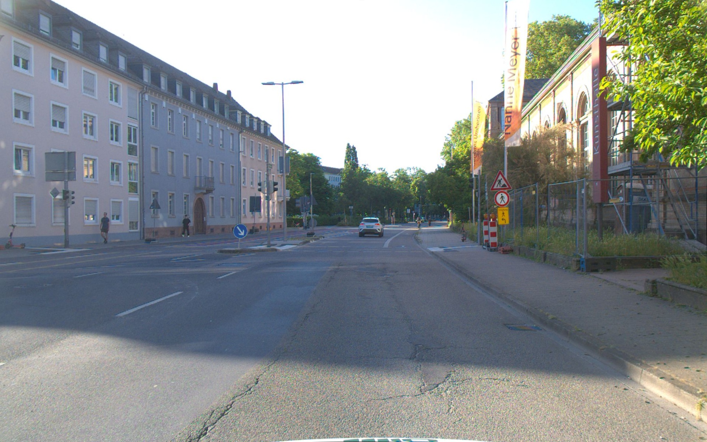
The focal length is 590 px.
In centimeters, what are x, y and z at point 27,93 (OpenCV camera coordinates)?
(-1831, -651, 3284)

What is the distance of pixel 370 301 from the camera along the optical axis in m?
11.0

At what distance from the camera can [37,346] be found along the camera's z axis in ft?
23.4

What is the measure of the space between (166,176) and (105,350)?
45135 millimetres

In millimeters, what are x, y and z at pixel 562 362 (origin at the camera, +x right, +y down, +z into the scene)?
(2226, 1516, 6523)

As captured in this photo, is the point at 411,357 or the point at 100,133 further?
the point at 100,133

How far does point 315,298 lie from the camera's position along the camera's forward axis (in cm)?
1126

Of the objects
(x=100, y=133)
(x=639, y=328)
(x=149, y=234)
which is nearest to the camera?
(x=639, y=328)

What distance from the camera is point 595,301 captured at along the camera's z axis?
389 inches

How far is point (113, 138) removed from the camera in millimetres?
41932

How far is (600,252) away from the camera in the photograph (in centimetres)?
1506

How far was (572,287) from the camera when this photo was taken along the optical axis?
1180 centimetres

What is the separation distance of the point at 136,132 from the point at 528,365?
43962mm

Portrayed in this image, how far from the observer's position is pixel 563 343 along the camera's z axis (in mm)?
7584

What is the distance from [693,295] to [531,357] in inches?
154

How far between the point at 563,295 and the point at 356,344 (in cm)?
496

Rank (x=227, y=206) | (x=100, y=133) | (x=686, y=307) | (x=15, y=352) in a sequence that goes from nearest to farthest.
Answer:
(x=15, y=352) < (x=686, y=307) < (x=100, y=133) < (x=227, y=206)

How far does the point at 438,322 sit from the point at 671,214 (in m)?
13.8

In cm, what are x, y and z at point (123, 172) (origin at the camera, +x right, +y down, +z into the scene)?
(-1703, -310, 4295)

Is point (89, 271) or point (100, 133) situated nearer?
point (89, 271)

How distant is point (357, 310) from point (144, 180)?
39.9 m

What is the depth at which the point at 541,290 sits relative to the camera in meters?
11.6
